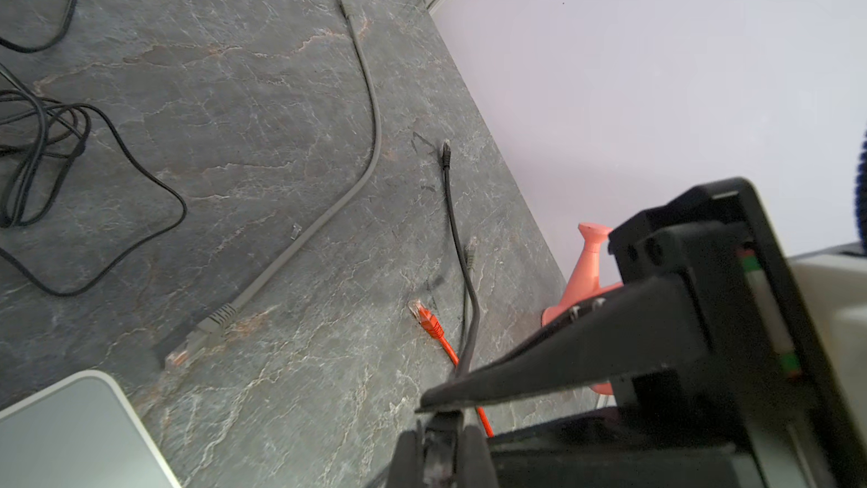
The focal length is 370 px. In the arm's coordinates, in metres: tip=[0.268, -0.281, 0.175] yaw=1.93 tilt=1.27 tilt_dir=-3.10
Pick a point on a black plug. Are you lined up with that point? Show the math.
Black plug: at (439, 464)
Going straight down, the gripper lands at: (427, 456)
Gap right in the picture ≈ -0.003 m
Gap up in the picture ≈ -0.003 m
Picture right, in the arm's axes = (cos(yaw), sin(yaw)) = (cos(1.93), sin(1.93)) = (-0.352, 0.936)
Picture up, in the arm's axes = (-sin(yaw), cos(yaw)) = (-0.936, -0.352)
Move = gap right × picture right + gap up × picture up = -0.003 × (-0.352, 0.936) + (-0.003) × (-0.936, -0.352) = (0.004, -0.002) m
Target = tip + move = (0.268, -0.281) + (0.004, -0.002) = (0.272, -0.283) m
Distance to move = √(0.004² + (-0.002)²) = 0.004 m
Lined up (within 0.02 m)? 0.004 < 0.02, so yes
